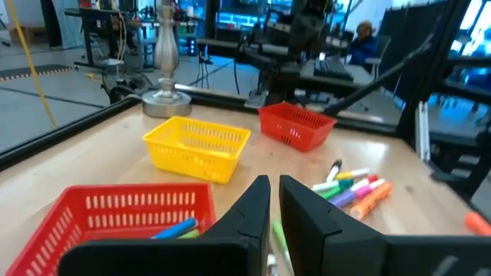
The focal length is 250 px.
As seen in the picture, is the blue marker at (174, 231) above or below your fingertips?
In the picture, the blue marker at (174, 231) is below the fingertips.
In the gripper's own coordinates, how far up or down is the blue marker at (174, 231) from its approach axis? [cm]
Shift 12.9cm down.
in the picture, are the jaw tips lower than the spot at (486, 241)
No.
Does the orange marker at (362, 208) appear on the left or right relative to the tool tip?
Right.
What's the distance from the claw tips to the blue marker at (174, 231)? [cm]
Close to 19.8cm.
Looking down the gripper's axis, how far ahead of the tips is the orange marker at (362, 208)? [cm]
Looks like 19.6cm.
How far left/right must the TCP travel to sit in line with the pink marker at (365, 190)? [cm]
Maybe 18.2cm right.
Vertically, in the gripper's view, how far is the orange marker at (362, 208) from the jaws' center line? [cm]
About 15.1cm down.
